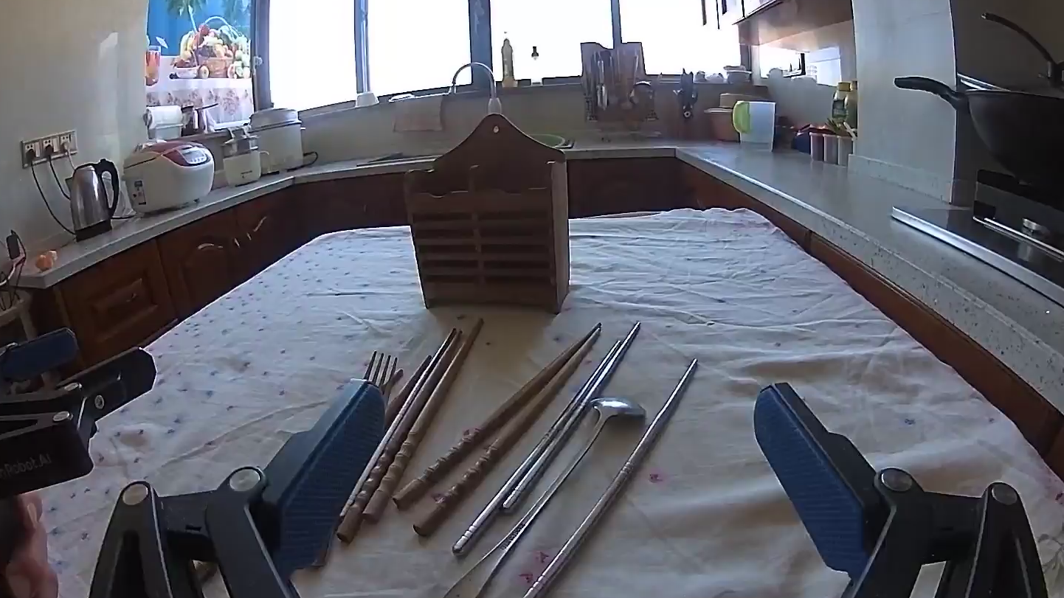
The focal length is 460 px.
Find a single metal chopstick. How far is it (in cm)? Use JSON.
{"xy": [623, 475], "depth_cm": 21.8}
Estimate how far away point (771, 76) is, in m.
1.81
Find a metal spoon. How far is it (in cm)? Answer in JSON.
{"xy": [557, 486], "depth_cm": 21.4}
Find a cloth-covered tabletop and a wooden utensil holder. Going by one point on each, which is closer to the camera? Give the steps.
Cloth-covered tabletop: at (705, 265), depth ≈ 52.6 cm
Wooden utensil holder: at (491, 220), depth ≈ 41.2 cm
Compare the depths: 41.2 < 52.6
Closer to the camera: wooden utensil holder
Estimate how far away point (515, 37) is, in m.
2.04
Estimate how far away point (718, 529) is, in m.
0.18
